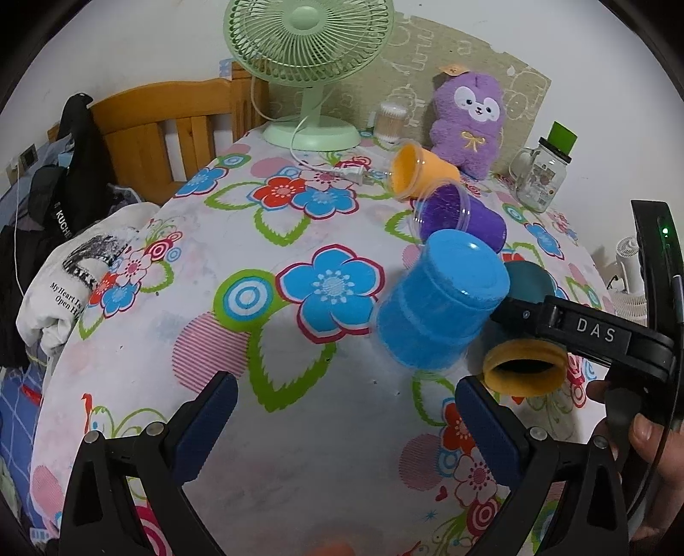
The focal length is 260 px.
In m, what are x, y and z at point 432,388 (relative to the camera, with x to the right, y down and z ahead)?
(0.061, 0.061, 0.165)

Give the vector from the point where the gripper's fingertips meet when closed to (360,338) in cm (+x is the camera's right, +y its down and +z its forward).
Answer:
(1.2, -0.7, 5.1)

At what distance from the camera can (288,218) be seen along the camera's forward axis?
24.9 centimetres

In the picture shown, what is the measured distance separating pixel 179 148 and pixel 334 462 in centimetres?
72.8

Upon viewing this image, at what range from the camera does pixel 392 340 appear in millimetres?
162

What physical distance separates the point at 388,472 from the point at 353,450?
2.6 cm

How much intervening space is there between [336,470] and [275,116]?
0.602 metres

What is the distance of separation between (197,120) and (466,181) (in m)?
0.578

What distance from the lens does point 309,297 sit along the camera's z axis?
0.639 ft

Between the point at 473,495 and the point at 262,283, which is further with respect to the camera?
the point at 262,283

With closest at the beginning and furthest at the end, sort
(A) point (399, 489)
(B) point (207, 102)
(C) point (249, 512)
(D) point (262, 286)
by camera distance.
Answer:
(C) point (249, 512) < (A) point (399, 489) < (D) point (262, 286) < (B) point (207, 102)

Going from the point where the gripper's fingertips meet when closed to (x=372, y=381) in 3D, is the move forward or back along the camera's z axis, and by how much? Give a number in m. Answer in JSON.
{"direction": "forward", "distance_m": 0.032}

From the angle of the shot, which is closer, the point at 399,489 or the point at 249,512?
the point at 249,512

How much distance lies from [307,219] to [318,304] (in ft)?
0.336

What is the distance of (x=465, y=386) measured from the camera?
97mm

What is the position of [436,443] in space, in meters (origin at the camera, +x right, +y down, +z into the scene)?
(0.059, 0.092, 0.142)

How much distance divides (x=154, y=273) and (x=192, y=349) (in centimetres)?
9.0

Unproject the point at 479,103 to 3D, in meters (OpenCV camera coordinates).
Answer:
(0.236, -0.339, 0.317)

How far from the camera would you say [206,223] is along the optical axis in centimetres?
22.9

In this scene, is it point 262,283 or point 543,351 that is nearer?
point 543,351

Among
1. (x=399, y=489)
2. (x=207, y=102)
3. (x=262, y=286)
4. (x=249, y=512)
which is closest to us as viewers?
(x=249, y=512)

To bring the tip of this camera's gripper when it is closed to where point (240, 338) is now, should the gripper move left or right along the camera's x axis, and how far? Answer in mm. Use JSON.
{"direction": "left", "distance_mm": 70}

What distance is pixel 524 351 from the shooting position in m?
0.130

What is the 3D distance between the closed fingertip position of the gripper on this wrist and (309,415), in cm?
4.3

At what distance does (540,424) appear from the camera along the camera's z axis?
0.152 metres

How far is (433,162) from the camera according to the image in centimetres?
25.8

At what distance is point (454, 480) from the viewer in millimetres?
127
